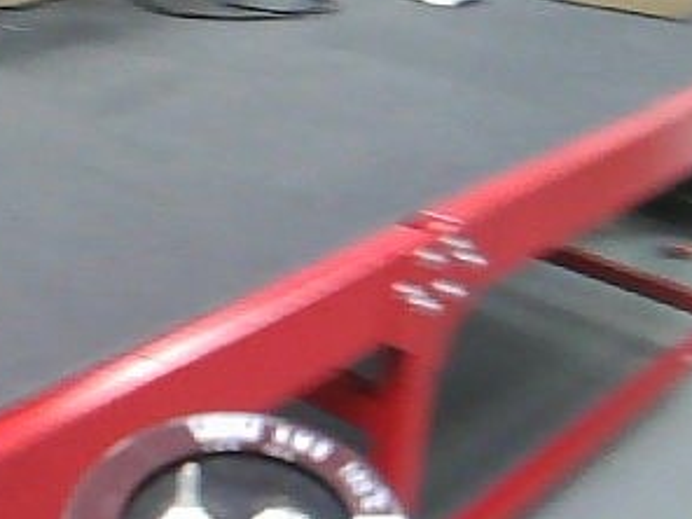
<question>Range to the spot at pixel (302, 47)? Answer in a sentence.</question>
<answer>The distance from the camera to the spot at pixel (302, 47) is 145.0 cm.</answer>
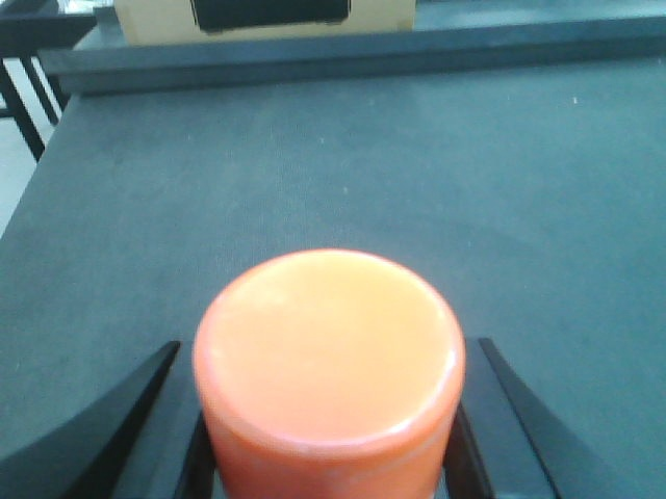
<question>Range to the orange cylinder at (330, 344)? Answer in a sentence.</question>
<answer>The distance from the camera to the orange cylinder at (330, 344) is 9.1 cm.</answer>
